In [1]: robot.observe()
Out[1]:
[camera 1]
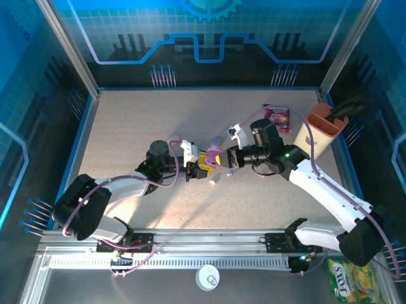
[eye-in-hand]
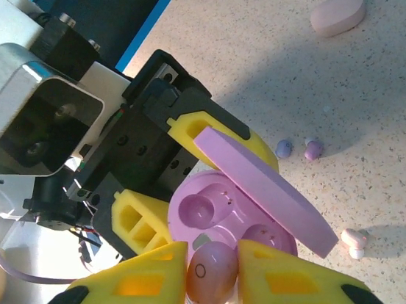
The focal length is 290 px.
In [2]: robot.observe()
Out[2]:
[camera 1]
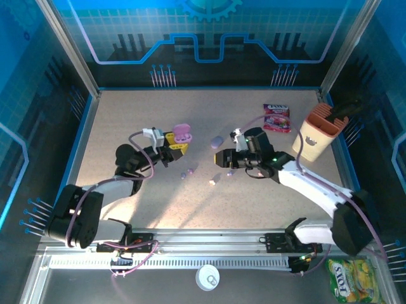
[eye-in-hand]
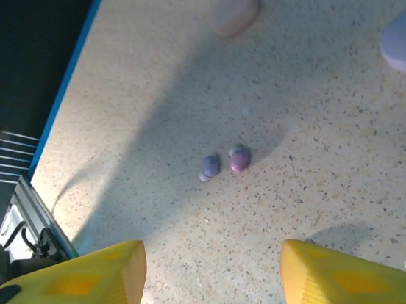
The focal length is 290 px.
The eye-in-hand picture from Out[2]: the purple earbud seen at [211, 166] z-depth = 296 mm
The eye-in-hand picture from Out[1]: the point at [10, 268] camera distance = 346 mm
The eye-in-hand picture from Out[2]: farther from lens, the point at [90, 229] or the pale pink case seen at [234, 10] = the point at [90, 229]
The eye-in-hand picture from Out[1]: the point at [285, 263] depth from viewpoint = 73 mm
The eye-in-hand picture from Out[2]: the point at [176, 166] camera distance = 344 mm
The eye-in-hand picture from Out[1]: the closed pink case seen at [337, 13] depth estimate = 327 mm
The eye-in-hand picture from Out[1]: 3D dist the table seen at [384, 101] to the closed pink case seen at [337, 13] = 119 mm
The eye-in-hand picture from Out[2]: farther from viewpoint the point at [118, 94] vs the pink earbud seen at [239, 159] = the point at [118, 94]
